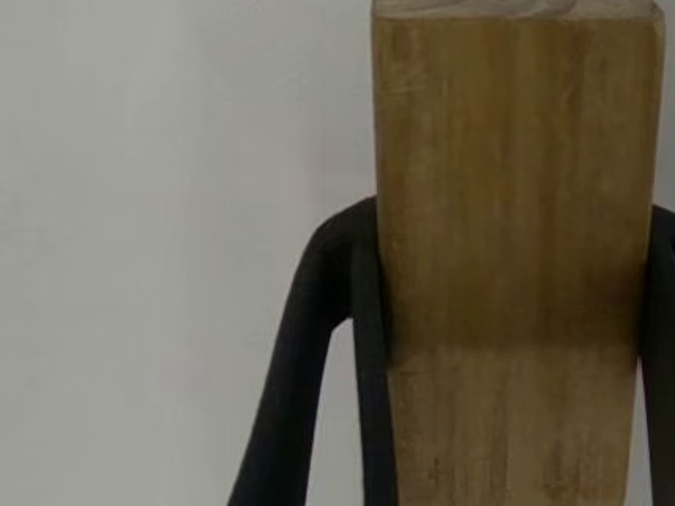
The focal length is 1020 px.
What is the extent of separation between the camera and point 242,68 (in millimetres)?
161

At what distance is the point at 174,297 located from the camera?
175 mm

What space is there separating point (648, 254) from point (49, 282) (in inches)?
4.19

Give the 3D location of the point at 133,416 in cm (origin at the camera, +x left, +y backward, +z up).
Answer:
(3.6, -18.5, -2.9)

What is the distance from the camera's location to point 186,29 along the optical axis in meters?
0.160

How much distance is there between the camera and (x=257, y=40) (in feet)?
0.521

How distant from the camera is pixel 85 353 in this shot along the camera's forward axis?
18.1 cm

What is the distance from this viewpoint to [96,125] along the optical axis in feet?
0.549

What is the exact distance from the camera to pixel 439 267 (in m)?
0.111

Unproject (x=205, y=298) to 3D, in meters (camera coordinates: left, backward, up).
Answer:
(0.022, -0.175, -0.008)

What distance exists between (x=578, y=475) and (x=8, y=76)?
0.354 feet

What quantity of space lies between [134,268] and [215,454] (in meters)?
0.037

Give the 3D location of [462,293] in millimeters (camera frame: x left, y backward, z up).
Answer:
(-14, -112, -5)

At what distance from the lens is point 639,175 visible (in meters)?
0.106

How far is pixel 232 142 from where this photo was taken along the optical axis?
0.165m
